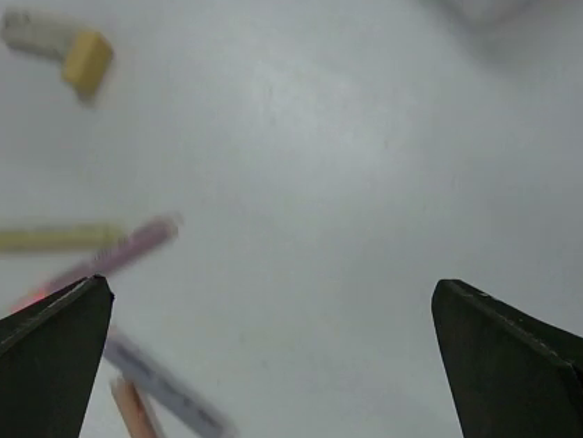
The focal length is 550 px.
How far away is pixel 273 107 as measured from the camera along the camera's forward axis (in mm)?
323

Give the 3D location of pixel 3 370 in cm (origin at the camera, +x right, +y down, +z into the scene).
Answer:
(-4.9, 2.6, 9.1)

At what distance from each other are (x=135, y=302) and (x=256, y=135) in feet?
0.391

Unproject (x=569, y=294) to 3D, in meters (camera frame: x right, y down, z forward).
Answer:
(0.143, 0.039, 0.287)

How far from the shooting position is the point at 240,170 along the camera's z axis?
0.319 meters

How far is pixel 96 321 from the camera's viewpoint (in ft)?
0.456

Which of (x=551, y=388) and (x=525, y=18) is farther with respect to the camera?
(x=525, y=18)

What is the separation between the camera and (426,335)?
291 mm

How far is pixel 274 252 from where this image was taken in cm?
30.8

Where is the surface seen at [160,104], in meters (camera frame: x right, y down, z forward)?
(-0.080, -0.070, 0.332)

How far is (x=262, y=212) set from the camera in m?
0.313

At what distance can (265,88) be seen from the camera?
32.6 centimetres

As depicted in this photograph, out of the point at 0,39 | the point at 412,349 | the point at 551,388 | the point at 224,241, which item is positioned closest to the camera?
the point at 551,388

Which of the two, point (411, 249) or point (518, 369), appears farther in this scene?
point (411, 249)

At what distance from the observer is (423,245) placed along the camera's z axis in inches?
11.80

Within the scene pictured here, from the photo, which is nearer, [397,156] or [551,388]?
[551,388]

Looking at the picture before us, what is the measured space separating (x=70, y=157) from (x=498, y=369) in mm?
293

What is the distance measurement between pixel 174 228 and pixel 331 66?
0.436 ft

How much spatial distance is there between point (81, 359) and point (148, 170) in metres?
0.210

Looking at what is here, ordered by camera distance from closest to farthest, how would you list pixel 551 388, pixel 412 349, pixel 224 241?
pixel 551 388 < pixel 412 349 < pixel 224 241

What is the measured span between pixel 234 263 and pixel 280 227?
0.108 ft

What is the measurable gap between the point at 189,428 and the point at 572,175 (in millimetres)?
247

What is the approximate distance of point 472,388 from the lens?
0.401ft
